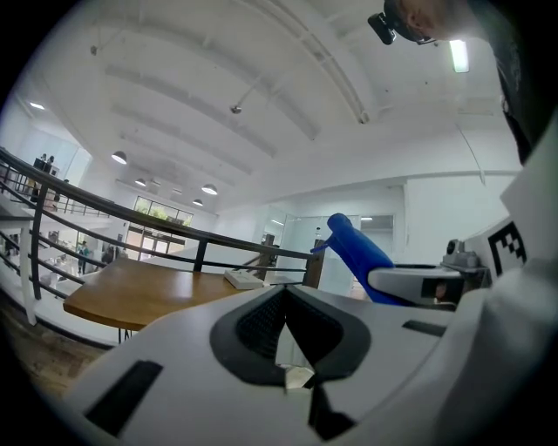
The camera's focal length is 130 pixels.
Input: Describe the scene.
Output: A gripper with dark jaws is seen from a wide-angle camera in a bright, white-walled indoor space. A blue object stands out to the right, and a wooden tabletop is next to a dark railing on the left. A person is partly visible at the top right, and lights hang from the high ceiling.
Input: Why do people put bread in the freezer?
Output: Freezing slows mold and staling, so the bread keeps for longer.
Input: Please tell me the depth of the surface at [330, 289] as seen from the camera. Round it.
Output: 11ft.
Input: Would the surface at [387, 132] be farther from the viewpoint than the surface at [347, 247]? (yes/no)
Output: Yes.
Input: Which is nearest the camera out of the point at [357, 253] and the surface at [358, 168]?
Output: The point at [357, 253].
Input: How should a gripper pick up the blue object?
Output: Close the jaws gently around its body and lift slowly, keeping clear of whatever is beside it.
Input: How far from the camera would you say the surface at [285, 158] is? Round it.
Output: 11ft.
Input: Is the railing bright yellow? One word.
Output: Black
